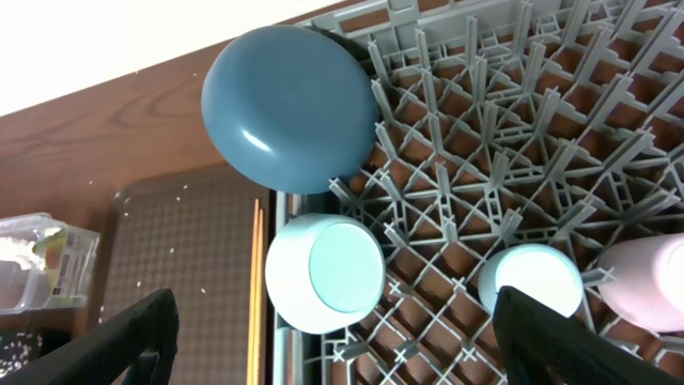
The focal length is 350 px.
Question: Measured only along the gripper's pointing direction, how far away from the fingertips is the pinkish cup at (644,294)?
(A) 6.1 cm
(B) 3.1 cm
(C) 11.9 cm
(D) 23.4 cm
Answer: C

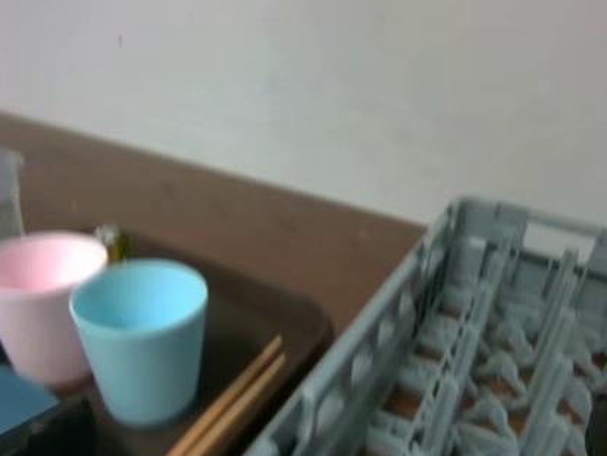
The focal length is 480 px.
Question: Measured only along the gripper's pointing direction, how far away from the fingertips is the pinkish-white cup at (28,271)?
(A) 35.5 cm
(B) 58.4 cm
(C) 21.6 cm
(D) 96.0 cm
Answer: C

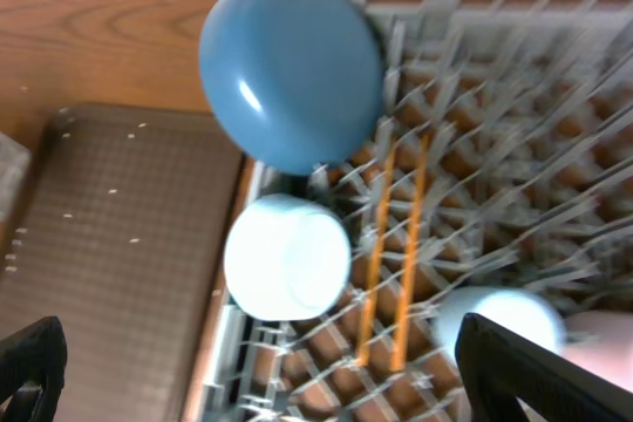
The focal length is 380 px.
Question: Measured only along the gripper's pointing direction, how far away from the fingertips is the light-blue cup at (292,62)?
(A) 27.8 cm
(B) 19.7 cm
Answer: A

